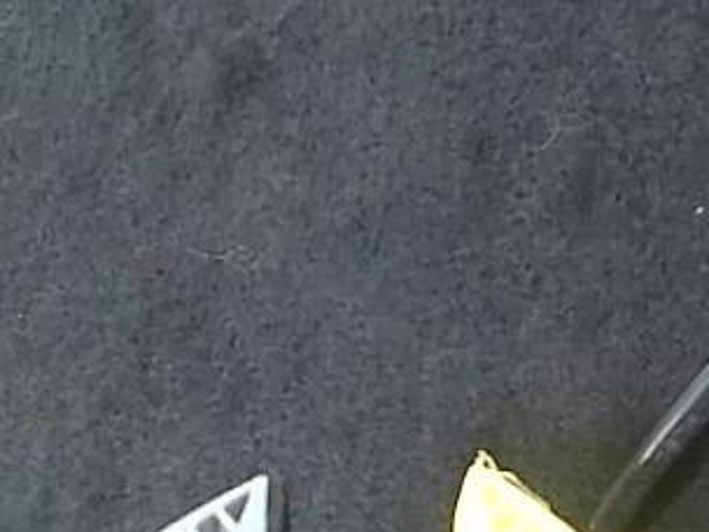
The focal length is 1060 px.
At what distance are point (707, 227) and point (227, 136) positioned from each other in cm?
7.5

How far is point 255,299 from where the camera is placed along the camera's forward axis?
165mm

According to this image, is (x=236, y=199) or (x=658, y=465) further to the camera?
(x=236, y=199)

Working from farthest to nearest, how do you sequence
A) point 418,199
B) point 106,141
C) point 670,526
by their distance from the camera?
point 106,141 → point 418,199 → point 670,526

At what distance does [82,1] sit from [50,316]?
0.056 metres

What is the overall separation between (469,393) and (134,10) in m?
0.089

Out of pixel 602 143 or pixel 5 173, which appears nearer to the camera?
pixel 602 143

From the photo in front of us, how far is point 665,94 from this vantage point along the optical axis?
6.01 inches

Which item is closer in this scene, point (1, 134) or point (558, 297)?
point (558, 297)

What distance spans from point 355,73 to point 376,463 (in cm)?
6.1

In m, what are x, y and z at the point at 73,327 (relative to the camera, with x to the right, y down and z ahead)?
(-0.046, 0.010, 0.174)

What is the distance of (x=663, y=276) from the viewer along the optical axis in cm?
14.6

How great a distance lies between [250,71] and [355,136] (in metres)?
0.022

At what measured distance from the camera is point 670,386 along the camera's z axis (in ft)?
0.468

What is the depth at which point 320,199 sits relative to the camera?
0.165 meters

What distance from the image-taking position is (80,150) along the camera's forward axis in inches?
7.15

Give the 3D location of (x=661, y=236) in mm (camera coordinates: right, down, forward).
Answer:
(42, -4, 148)

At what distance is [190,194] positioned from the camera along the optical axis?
17.3 cm

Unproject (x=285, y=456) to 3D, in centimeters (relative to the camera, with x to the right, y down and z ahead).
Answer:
(-1.0, 2.9, 15.7)

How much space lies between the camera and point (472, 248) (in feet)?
0.512

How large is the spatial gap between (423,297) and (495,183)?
0.020 meters

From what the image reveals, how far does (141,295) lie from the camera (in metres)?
0.171

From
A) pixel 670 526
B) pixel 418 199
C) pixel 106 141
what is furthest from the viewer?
pixel 106 141
